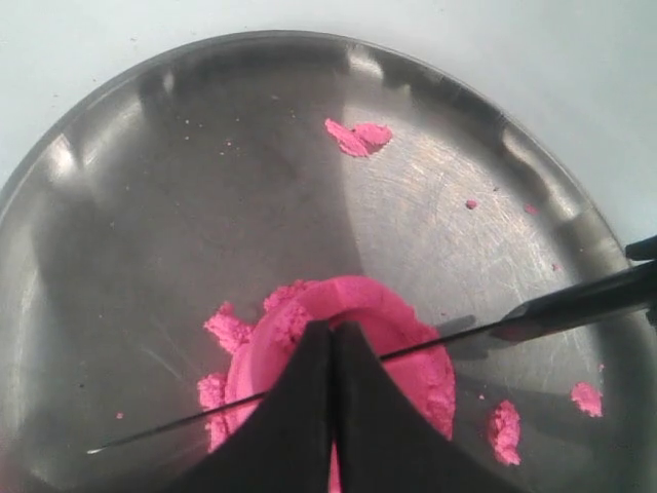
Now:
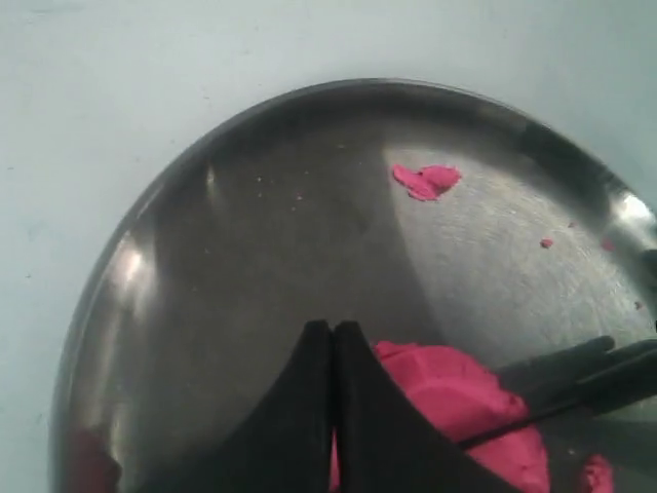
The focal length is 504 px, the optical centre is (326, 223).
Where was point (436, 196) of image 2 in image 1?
[367, 153]
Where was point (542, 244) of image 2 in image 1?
[467, 205]
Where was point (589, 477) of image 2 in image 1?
[497, 420]
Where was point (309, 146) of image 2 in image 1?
[241, 94]
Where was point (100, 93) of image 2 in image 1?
[21, 25]
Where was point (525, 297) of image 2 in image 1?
[447, 252]
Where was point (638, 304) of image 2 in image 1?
[554, 266]
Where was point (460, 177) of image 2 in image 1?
[392, 136]
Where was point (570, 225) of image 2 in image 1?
[495, 189]
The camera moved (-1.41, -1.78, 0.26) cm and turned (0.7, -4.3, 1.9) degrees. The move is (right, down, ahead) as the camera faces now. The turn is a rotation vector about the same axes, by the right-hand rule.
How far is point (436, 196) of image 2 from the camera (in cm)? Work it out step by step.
Match in image 1: (367, 153)
Lens distortion: small
With the camera's turn undone = (367, 153) rotated by (-0.7, 4.3, -1.9) degrees = (403, 157)
Shift in y = 157 - 196 = -39 px
Pixels from centre = 157 - 223 = -66 px
Depth = (focal length * move down - pixels from centre * move ahead) / shift = (504 * (-1.78) - (-66) * 0.26) / (-39) = (-897.12 - (-17.16)) / (-39) = -879.96 / (-39) = 22.6 cm
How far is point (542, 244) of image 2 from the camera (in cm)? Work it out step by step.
Match in image 1: (467, 205)
Lens distortion: small
With the camera's turn undone = (467, 205) rotated by (-0.7, 4.3, -1.9) degrees = (508, 205)
Shift in y = 205 - 244 = -39 px
Pixels from centre = 205 - 223 = -18 px
Depth = (focal length * move down - pixels from centre * move ahead) / shift = (504 * (-1.78) - (-18) * 0.26) / (-39) = (-897.12 - (-4.68)) / (-39) = -892.44 / (-39) = 22.9 cm
